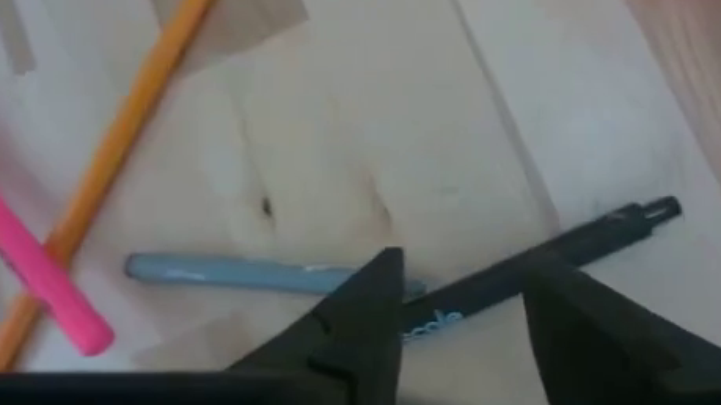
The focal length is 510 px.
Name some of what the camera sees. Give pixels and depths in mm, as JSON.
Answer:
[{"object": "black pen", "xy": [591, 239], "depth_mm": 130}]

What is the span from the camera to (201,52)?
16.6 cm

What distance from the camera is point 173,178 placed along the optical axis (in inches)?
6.50

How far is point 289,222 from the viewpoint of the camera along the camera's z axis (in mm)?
156

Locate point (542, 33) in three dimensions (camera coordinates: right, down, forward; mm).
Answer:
(53, -49, 142)

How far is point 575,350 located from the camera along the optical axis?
7.7cm

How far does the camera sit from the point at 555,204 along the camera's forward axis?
0.455 ft

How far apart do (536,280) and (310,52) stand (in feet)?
0.33

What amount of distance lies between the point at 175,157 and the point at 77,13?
62 mm

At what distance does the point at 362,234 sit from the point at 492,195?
0.04 meters

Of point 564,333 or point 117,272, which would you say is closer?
point 564,333

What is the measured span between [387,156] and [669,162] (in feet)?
0.26

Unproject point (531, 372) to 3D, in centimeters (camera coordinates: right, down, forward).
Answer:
(4.7, 4.7, 13.7)

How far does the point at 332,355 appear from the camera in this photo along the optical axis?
6.3 centimetres

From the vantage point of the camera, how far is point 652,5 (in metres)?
0.14

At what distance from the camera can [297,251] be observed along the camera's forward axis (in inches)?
6.08

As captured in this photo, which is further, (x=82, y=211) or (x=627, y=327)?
(x=82, y=211)

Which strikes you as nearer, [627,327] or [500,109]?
[627,327]
